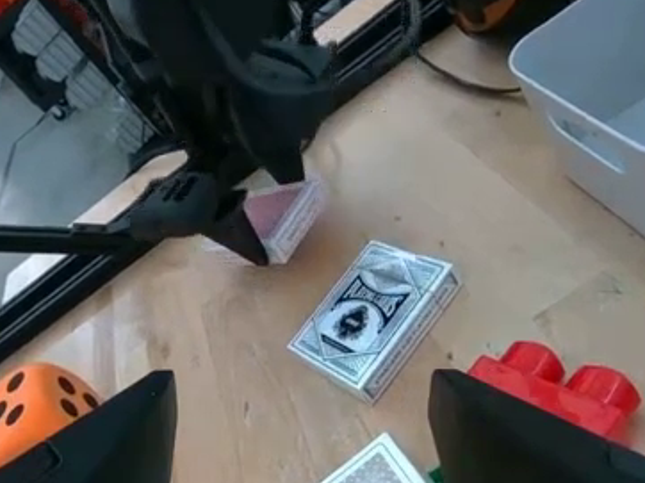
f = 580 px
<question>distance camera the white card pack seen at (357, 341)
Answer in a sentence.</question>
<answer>Its depth is about 33.2 centimetres.</answer>
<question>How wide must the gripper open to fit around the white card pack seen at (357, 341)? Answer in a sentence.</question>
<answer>That'd be about 9.0 centimetres.</answer>
